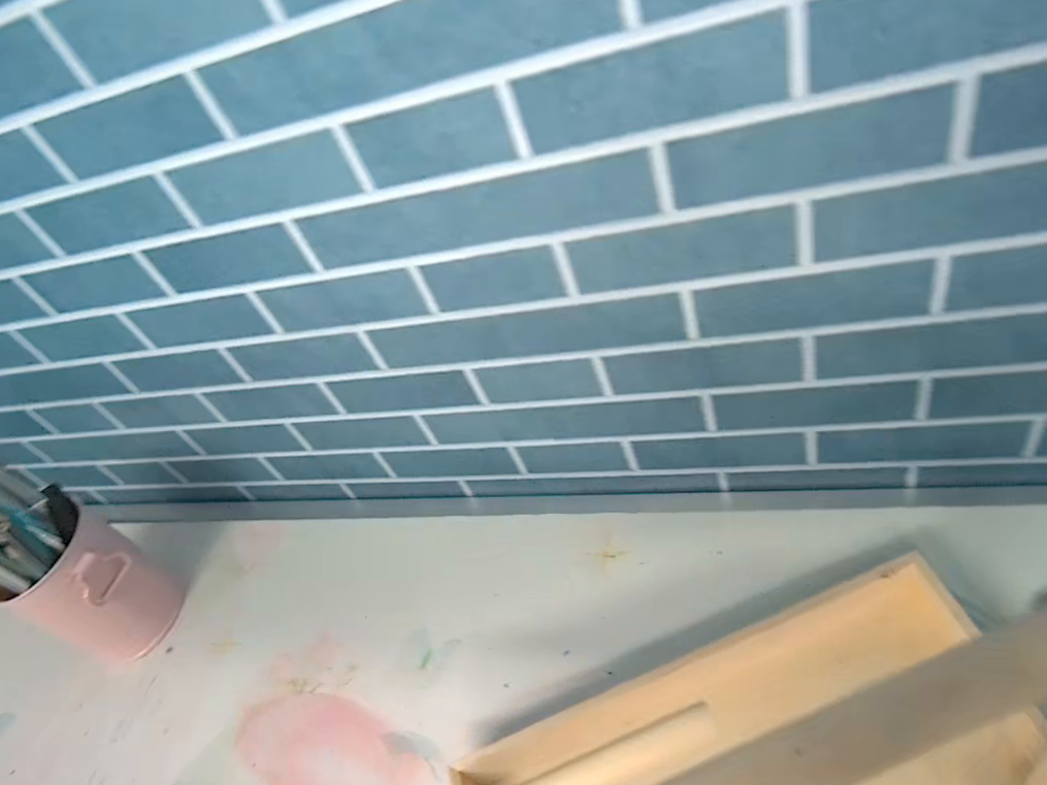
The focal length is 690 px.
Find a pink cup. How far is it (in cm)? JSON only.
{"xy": [104, 598], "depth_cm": 56.2}
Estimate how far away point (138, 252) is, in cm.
45.4
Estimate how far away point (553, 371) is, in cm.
46.4
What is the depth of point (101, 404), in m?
0.618
